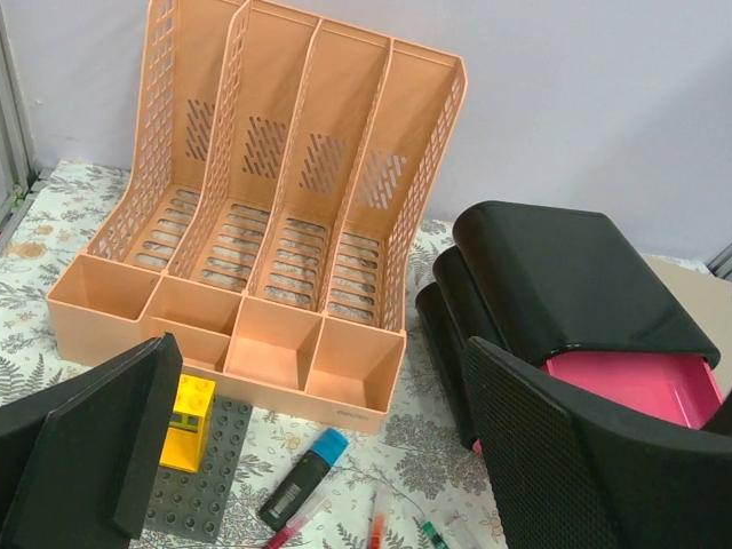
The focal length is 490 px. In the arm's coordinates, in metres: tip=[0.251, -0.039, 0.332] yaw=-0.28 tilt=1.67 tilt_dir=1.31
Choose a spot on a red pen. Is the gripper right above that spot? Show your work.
Red pen: at (317, 502)
Spot straight below the gripper: below the image
Offset right in the image: about 0.067 m
Offset up in the image: about 0.081 m
Image right, in the arm's axes = (cos(yaw), sin(yaw)) = (cos(-0.28), sin(-0.28)) = (0.961, -0.276)
Image up, in the arm's axes = (-sin(yaw), cos(yaw)) = (0.276, 0.961)
Move = offset right * image right + offset up * image up = 0.067 * (0.961, -0.276) + 0.081 * (0.276, 0.961) = (0.087, 0.059) m
Goal = tip + move = (0.251, -0.039) + (0.087, 0.059) = (0.338, 0.020) m
Length of the move = sqrt(0.087^2 + 0.059^2) = 0.105 m
Lined up (within 0.02 m)? 0.105 >= 0.02, so no
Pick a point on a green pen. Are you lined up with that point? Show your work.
Green pen: at (428, 528)
Spot straight below the gripper: below the image
Offset right in the image: about 0.169 m
Offset up in the image: about 0.065 m
Image right, in the arm's axes = (cos(yaw), sin(yaw)) = (cos(-0.28), sin(-0.28)) = (0.961, -0.276)
Image up, in the arm's axes = (-sin(yaw), cos(yaw)) = (0.276, 0.961)
Move = offset right * image right + offset up * image up = 0.169 * (0.961, -0.276) + 0.065 * (0.276, 0.961) = (0.180, 0.016) m
Goal = tip + move = (0.251, -0.039) + (0.180, 0.016) = (0.431, -0.023) m
Length of the move = sqrt(0.180^2 + 0.016^2) = 0.181 m
Lined up (within 0.02 m)? 0.181 >= 0.02, so no
